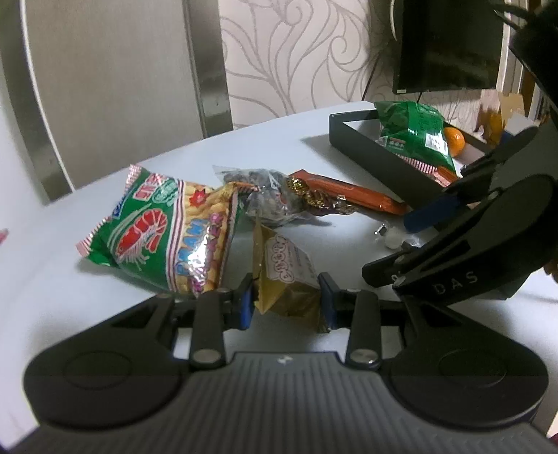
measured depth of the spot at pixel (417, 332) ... 68 mm.
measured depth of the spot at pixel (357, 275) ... 189 mm.
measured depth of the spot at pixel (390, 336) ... 147 mm.
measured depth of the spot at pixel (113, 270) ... 202 mm.
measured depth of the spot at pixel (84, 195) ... 304 mm.
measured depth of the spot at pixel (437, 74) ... 630 mm.
